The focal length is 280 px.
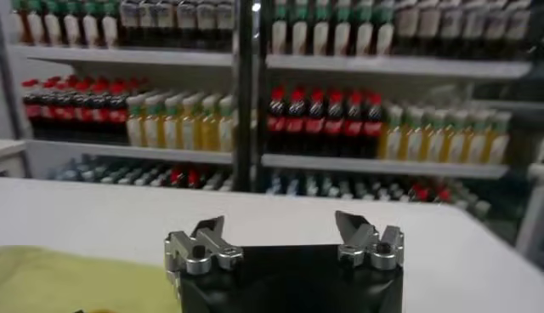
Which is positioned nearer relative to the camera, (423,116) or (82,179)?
(423,116)

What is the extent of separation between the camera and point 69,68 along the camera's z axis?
1400mm

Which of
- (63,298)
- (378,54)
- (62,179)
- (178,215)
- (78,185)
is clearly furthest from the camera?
(62,179)

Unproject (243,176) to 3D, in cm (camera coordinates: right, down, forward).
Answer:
(-11.2, 5.9, 100.6)

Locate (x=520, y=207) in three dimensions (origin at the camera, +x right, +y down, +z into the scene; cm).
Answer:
(87.3, 17.0, 99.4)

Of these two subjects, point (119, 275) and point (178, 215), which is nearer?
point (119, 275)

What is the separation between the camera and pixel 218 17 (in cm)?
99.5

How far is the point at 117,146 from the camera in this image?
3.597 feet

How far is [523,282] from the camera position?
361 millimetres

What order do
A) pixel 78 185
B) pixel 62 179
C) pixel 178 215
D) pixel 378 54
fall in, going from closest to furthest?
pixel 178 215
pixel 78 185
pixel 378 54
pixel 62 179

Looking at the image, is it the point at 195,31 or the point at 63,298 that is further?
the point at 195,31

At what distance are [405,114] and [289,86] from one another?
0.506 m

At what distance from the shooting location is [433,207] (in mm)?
548

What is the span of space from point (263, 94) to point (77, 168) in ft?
3.030

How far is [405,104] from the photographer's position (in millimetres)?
1101

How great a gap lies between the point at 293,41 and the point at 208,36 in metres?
0.311

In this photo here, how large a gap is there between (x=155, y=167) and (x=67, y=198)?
827 millimetres

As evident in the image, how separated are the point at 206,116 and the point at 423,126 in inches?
31.76

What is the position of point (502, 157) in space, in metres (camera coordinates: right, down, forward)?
(0.824, -0.008, 1.011)

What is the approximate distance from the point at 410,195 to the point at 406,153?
18.7cm

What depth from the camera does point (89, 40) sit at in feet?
3.406

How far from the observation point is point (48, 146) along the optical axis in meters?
1.107

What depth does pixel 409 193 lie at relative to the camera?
1121mm
